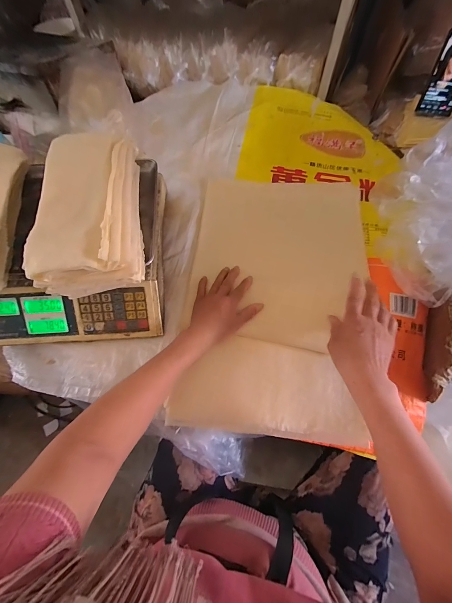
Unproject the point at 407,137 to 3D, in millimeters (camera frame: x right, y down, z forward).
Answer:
(444, -405, 650)

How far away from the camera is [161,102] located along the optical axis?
29.27 inches

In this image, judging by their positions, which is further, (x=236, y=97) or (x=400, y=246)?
(x=236, y=97)

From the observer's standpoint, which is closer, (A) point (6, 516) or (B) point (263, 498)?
(A) point (6, 516)

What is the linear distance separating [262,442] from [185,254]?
683mm

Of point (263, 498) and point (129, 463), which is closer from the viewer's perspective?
point (263, 498)

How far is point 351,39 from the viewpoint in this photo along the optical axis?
929mm

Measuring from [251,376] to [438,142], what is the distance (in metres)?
0.497

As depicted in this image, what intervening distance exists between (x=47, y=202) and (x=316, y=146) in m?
0.611

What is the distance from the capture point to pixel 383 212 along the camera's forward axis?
1.671 ft

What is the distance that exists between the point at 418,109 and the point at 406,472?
79.9 centimetres

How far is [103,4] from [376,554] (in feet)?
5.843

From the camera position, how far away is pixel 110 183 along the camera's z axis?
38.3cm

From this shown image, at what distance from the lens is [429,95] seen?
63.1 cm

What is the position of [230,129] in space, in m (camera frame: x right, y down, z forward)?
(0.011, -0.433, 0.663)

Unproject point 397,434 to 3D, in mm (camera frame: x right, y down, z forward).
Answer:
(186, 143, 299)

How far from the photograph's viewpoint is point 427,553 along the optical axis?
0.259 m

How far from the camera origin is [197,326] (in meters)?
0.429

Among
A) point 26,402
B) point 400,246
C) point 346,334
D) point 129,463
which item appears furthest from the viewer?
point 26,402

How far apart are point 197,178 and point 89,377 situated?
0.466m

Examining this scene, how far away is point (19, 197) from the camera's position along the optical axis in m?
0.449

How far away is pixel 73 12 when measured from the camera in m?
0.751

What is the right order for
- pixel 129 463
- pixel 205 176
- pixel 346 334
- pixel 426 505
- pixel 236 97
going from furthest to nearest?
pixel 129 463, pixel 236 97, pixel 205 176, pixel 346 334, pixel 426 505
